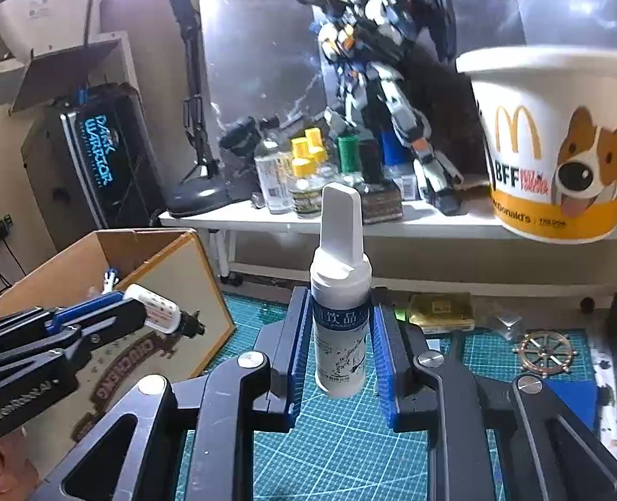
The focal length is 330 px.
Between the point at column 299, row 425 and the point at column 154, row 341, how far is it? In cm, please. 16.9 centimetres
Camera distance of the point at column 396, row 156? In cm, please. 33.4 centimetres
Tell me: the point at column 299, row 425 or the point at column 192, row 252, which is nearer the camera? the point at column 299, row 425
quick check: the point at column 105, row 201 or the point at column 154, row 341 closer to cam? the point at column 154, row 341
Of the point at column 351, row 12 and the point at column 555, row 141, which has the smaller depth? the point at column 555, row 141
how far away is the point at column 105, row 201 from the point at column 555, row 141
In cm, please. 63.7 centimetres
